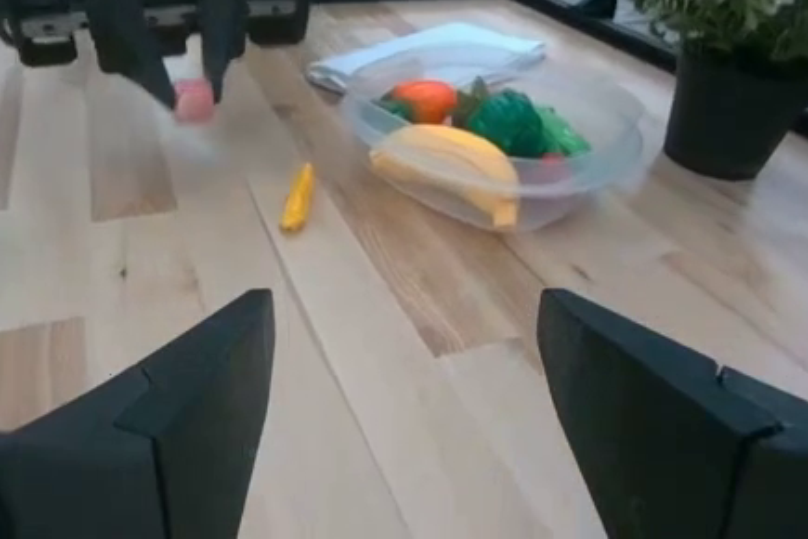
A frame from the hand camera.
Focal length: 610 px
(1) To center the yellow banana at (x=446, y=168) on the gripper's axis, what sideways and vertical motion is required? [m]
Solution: Right 0.040 m, then down 0.036 m
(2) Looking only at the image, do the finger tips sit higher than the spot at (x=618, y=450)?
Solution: Yes
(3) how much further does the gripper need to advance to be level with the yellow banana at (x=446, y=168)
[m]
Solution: About 0.212 m
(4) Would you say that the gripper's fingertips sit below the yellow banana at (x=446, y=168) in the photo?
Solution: Yes
